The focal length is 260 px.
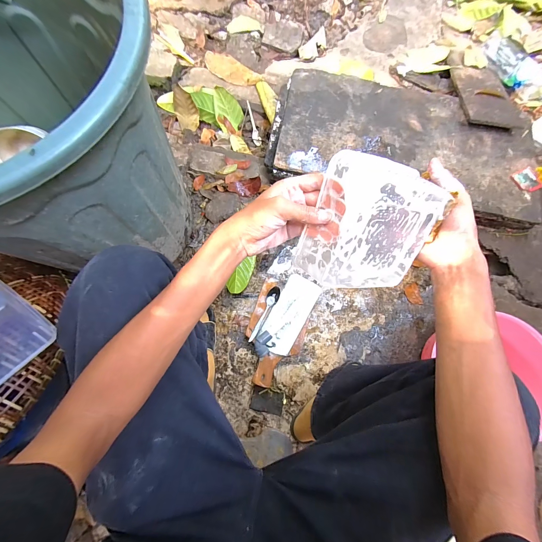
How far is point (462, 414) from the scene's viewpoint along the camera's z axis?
0.264 metres

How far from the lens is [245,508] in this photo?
342 mm

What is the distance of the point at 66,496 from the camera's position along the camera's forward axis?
168mm

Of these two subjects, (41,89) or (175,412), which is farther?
(41,89)

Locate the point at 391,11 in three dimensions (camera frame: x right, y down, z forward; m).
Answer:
(0.550, -1.189, 1.169)

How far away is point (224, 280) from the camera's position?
30.2 cm

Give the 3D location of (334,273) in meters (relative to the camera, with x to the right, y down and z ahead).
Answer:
(0.075, 0.003, 0.303)

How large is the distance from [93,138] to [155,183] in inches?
8.62

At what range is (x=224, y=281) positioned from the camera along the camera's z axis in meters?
0.302

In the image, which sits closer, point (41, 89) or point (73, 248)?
point (73, 248)

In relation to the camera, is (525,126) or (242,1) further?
(242,1)

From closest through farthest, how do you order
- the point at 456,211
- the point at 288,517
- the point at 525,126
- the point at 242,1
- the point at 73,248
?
the point at 456,211 → the point at 288,517 → the point at 73,248 → the point at 525,126 → the point at 242,1

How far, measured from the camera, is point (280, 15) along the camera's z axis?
113.4 cm

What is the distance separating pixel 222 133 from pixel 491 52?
3.707ft

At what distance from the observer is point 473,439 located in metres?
0.251

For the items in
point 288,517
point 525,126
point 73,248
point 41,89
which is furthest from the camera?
point 525,126

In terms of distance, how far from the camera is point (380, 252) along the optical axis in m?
0.312

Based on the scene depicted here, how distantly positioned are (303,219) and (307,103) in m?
0.837

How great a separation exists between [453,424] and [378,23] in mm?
1584

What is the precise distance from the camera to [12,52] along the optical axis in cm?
51.1

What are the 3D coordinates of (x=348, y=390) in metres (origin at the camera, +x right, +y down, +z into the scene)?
(0.163, 0.251, 0.535)

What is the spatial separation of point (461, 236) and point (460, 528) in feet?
0.951

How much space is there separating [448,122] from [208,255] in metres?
1.081
